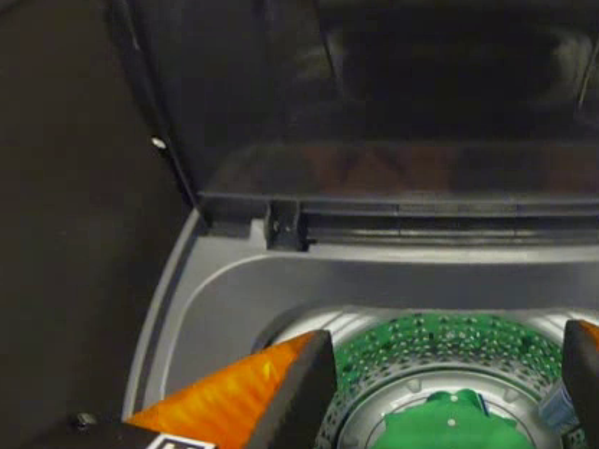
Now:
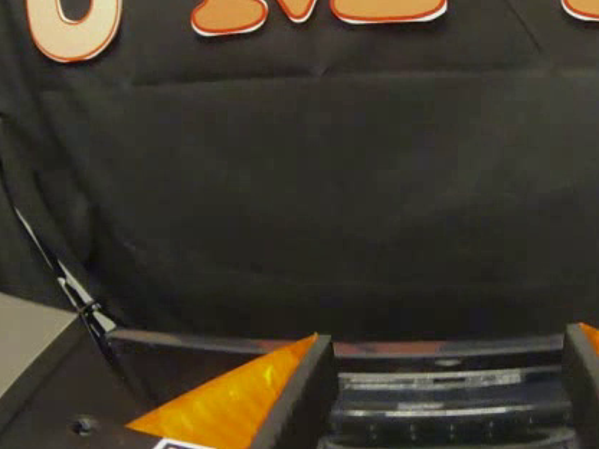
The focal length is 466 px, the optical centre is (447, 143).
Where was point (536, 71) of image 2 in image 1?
out of view
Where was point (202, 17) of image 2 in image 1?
out of view
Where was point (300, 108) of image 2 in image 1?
out of view
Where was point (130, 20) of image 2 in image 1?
out of view
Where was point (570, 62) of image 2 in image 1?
out of view
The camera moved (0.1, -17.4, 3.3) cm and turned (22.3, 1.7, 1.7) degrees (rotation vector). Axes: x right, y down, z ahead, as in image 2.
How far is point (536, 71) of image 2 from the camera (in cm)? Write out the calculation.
Same point in image 1: out of view, so can't triangulate
Estimated depth: about 68.2 cm
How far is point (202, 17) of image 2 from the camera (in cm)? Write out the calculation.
Same point in image 1: out of view, so can't triangulate
Estimated depth: about 62.9 cm
